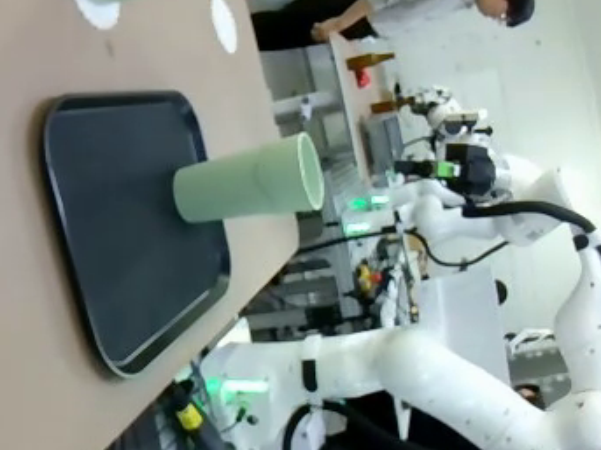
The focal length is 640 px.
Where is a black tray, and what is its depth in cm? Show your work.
Pixel: (151, 272)
Endpoints: (108, 95), (167, 343)
Span in pixels = √((167 − 108)² + (343 − 95)²) = 255 px
True span ≈ 26.0 cm
Depth = focal length × true span ÷ span in pixels = 640 × 26.0 ÷ 255 = 65.3 cm
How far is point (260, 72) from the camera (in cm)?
115.1
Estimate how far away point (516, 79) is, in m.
4.525
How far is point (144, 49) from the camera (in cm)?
72.0
